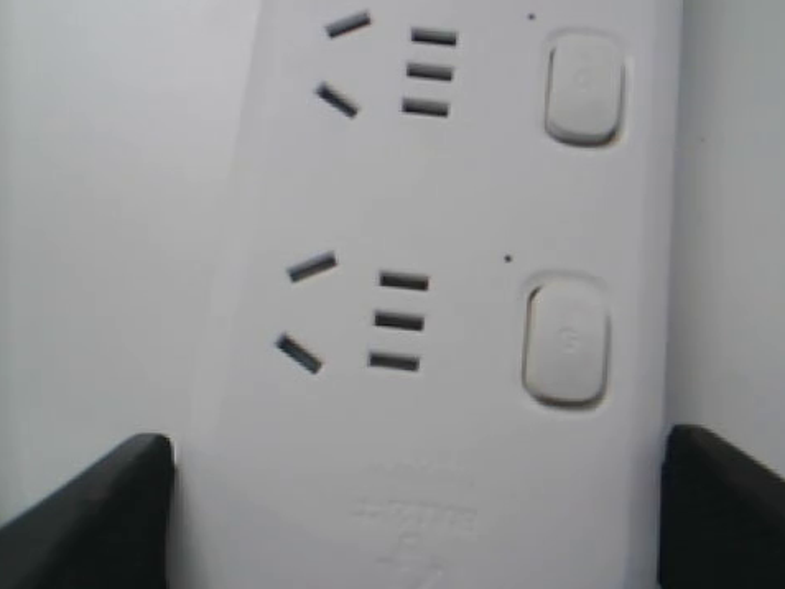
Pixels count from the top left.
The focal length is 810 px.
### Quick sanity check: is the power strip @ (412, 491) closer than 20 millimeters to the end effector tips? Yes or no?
yes

